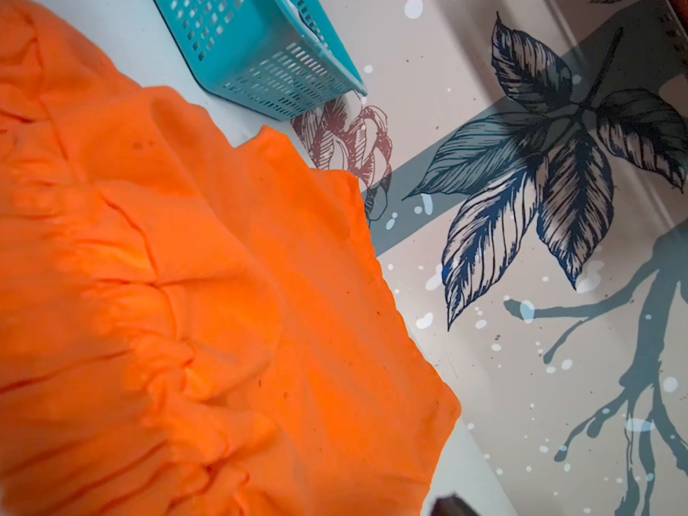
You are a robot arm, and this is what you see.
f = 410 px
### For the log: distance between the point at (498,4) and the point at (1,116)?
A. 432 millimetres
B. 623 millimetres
B. 623 millimetres

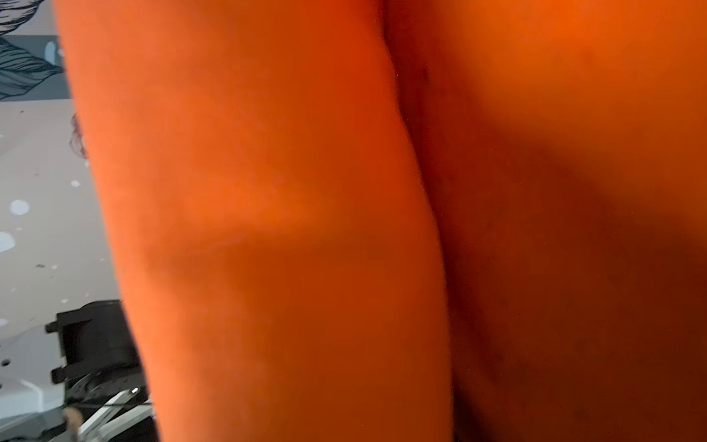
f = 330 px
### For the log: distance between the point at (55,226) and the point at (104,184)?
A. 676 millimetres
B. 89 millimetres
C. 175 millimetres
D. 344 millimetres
A. 676 millimetres

